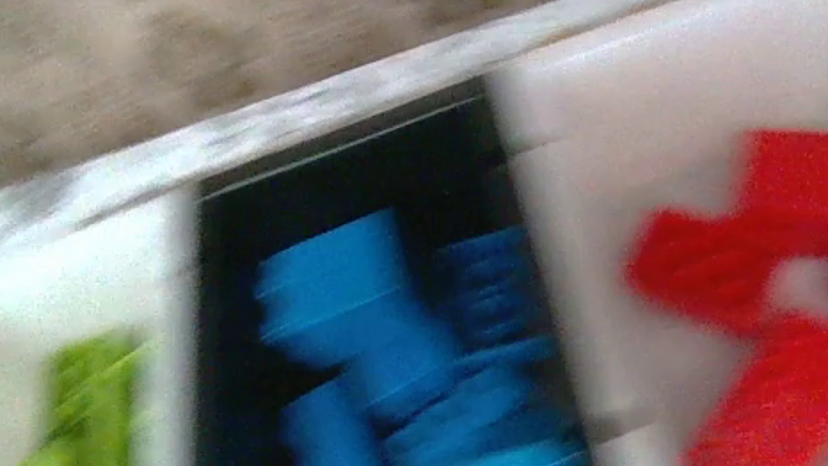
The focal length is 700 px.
Query: With the gripper fingers opening to 9cm, is the red studded plastic brick near (x=702, y=267) narrow enough to fit between them?
Result: yes
Query: Does the red studded plastic brick near (x=702, y=267) have to shift right or left so it's in the horizontal middle of the photo?
Result: left
